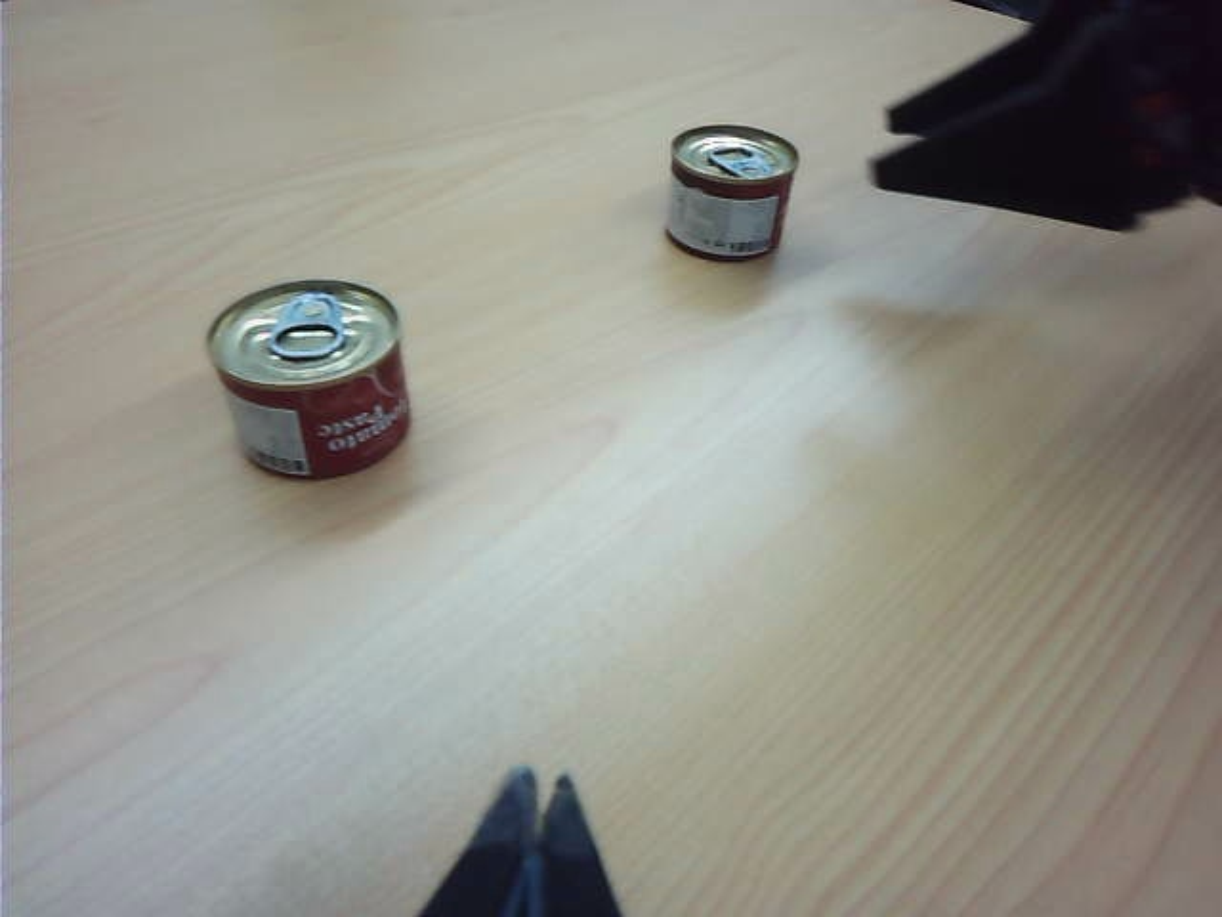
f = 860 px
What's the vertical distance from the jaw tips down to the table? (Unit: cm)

10.0 centimetres

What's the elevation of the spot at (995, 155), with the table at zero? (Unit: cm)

7.5 centimetres

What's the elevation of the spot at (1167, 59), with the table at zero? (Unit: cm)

10.9 centimetres

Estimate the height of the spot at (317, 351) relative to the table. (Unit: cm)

3.7 centimetres

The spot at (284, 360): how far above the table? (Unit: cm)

3.8 centimetres

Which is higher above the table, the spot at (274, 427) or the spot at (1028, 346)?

the spot at (274, 427)

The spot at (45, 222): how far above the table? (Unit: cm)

0.0 centimetres

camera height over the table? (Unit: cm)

19.2 centimetres

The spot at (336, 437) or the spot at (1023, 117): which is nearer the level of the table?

the spot at (336, 437)

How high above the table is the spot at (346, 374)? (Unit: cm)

3.6 centimetres

